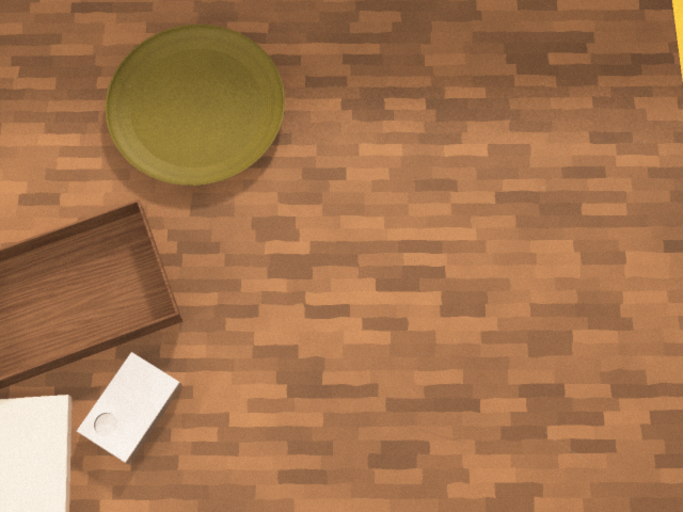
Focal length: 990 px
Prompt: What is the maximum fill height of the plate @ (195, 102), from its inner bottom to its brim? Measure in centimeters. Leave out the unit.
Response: 0.7

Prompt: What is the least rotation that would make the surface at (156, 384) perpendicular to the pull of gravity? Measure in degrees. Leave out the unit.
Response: 0

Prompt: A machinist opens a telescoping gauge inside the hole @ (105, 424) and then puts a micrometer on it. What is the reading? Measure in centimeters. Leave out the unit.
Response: 1.5

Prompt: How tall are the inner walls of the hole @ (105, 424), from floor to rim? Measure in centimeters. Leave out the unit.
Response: 0.4

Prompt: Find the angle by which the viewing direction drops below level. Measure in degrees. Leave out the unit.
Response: 71

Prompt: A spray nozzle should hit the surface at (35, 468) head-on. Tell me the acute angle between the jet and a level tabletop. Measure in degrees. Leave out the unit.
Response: 90

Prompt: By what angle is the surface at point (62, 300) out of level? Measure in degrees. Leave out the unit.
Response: 0

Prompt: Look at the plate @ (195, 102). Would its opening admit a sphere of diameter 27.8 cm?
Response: No

